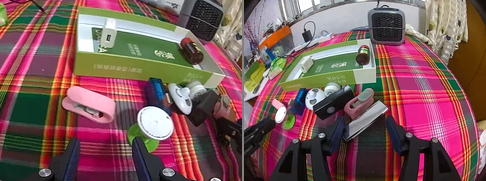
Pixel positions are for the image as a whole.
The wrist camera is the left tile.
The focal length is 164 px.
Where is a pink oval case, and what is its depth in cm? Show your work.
Position in the image: (89, 106)
Endpoints: (66, 95), (115, 114)
Span in pixels = sqrt((115 - 66)^2 + (114 - 95)^2) = 53 px
True span: about 4.7 cm
Depth = focal length * true span / span in pixels = 164 * 4.7 / 53 = 14.5 cm
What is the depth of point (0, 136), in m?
0.125
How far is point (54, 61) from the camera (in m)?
0.201
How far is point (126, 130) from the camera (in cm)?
15.9
